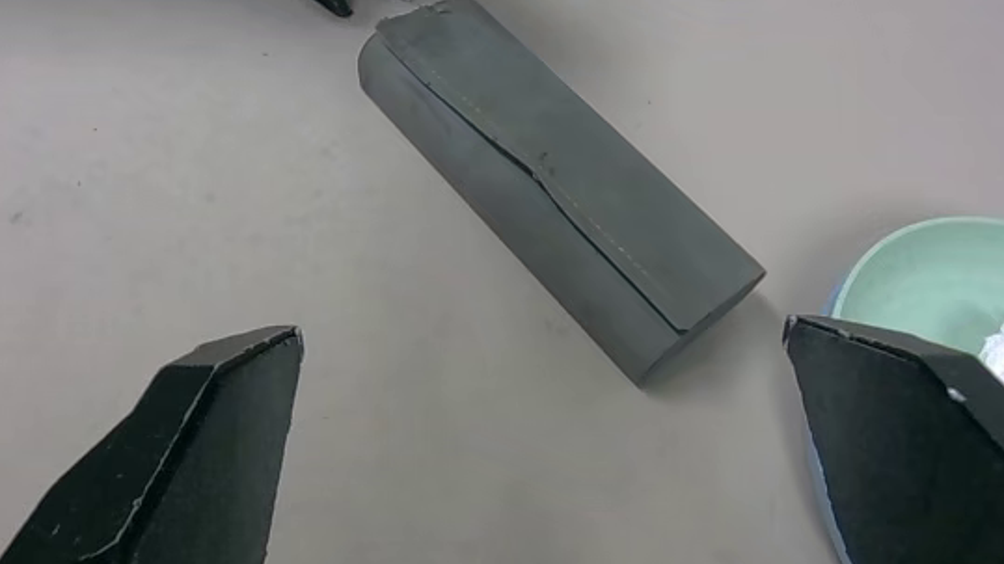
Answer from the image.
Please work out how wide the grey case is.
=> 2.1 in
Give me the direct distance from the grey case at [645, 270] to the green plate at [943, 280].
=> 4.9 in
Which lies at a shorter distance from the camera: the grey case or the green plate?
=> the grey case
